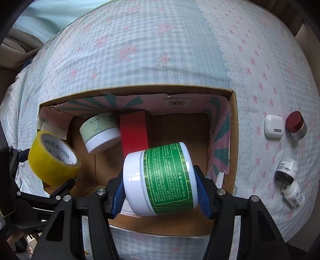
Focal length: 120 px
What's the as-the-crow-flies distance from the spot at 155,138 to the green-label jar at 162,182?
Around 0.130 m.
What's the as-the-crow-flies distance from the spot at 171,117 to the spot at 75,130?
Around 0.216 m.
What's the as-the-crow-flies distance from the spot at 182,132 to the spot at 258,157?
Around 0.166 m.
What's the as-the-crow-flies distance from the spot at 185,233 to the spot at 159,207?
Around 0.076 m.
In terms of distance from the camera, by what margin does the spot at 155,138 exceed the green-label jar at 162,182?
Around 0.126 m.
